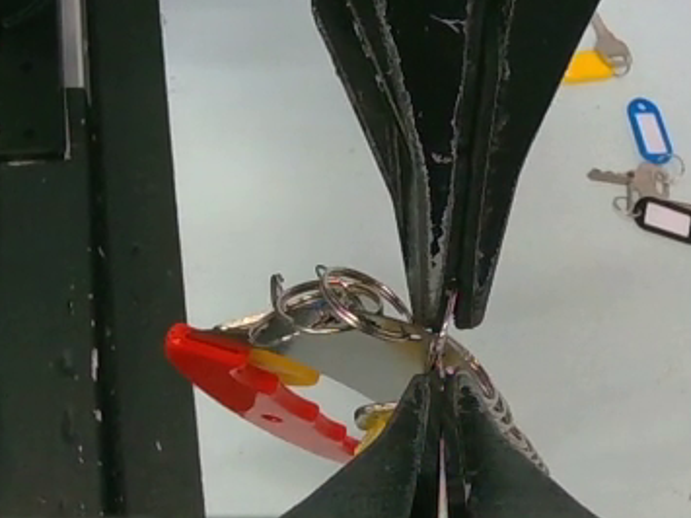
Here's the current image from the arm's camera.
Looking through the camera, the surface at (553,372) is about 40 centimetres away.
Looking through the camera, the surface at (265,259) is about 40 centimetres away.
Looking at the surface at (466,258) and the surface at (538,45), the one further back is the surface at (466,258).
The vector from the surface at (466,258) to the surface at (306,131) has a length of 30 centimetres.
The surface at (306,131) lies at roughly 44 centimetres from the camera.
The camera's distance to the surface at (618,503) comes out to 37 centimetres.
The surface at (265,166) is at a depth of 42 centimetres.
